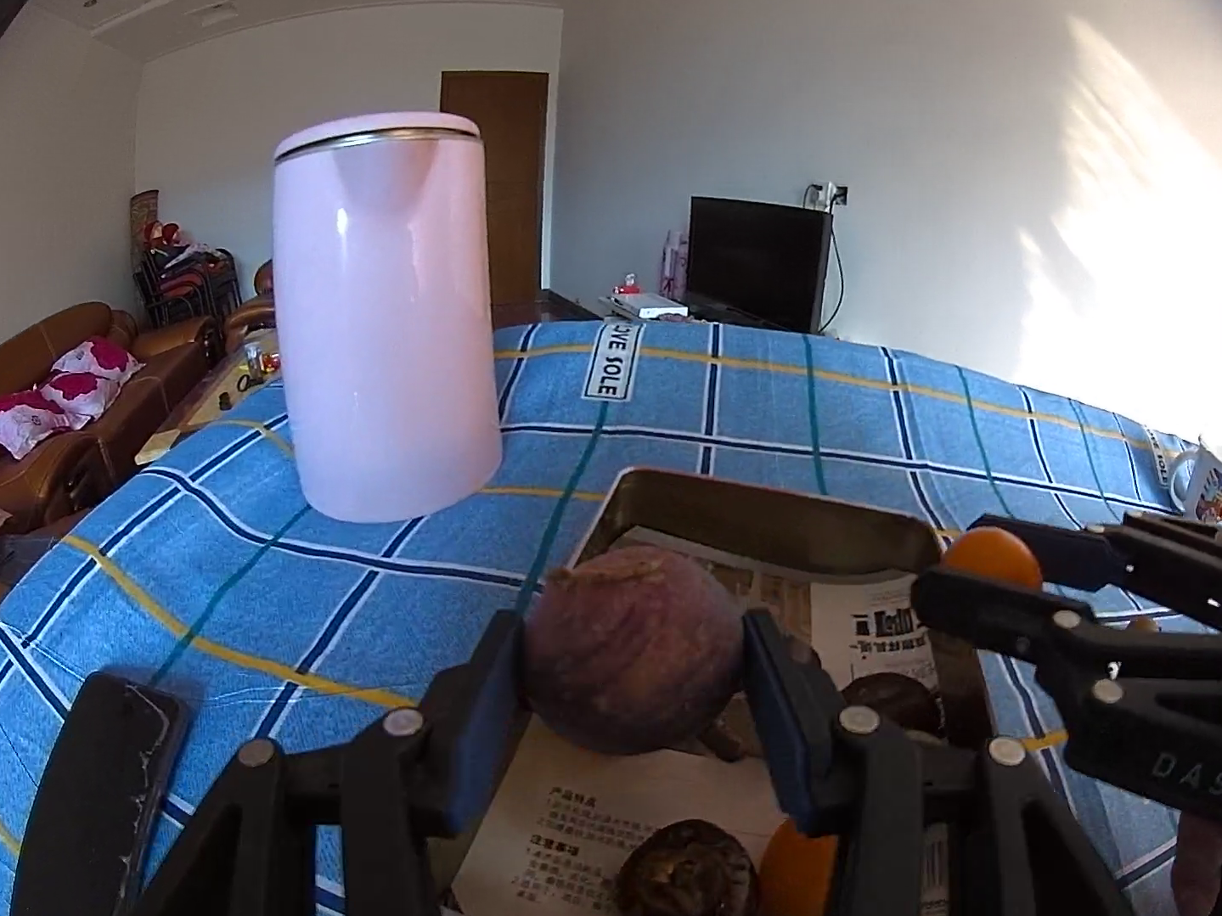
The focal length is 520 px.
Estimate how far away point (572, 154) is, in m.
3.30
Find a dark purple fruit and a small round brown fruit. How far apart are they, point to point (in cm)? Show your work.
Dark purple fruit: pixel (686, 896), depth ≈ 9.8 cm
Small round brown fruit: pixel (634, 635), depth ≈ 9.3 cm
Difference in the image plane ≈ 7.3 cm
Depth difference = 9.8 - 9.3 = 0.5 cm
Straight-line distance = sqrt(difference in the image plane^2 + depth difference^2) = sqrt(7.3^2 + 0.5^2) = 7.3 cm
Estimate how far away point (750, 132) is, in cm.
171.7
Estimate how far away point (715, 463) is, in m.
0.34
